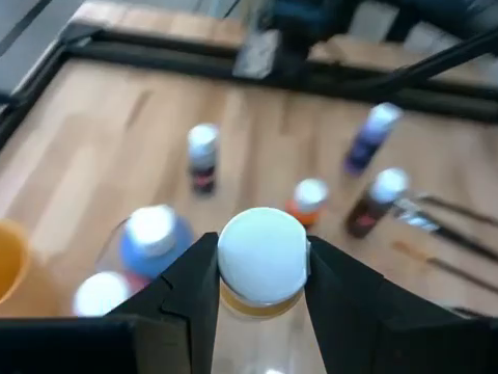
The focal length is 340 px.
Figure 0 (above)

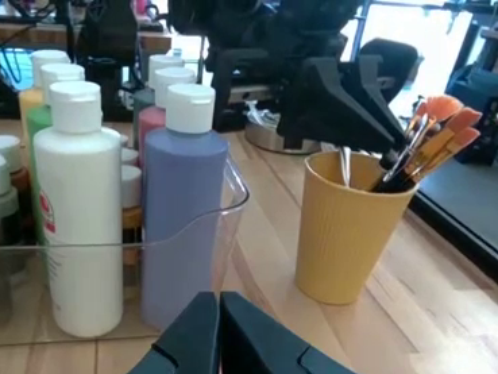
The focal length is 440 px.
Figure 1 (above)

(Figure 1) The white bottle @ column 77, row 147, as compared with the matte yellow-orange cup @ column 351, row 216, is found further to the left in the image.
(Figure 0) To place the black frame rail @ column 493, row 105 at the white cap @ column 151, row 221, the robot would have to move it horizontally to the left in the image.
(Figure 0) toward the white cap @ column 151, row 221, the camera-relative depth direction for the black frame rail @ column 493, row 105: closer
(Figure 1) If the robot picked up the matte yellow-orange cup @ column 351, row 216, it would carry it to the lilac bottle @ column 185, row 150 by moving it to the left in the frame.
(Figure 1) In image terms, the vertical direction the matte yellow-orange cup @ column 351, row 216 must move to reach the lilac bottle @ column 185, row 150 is up.
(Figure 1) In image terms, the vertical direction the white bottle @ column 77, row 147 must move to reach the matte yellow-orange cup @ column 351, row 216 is down.
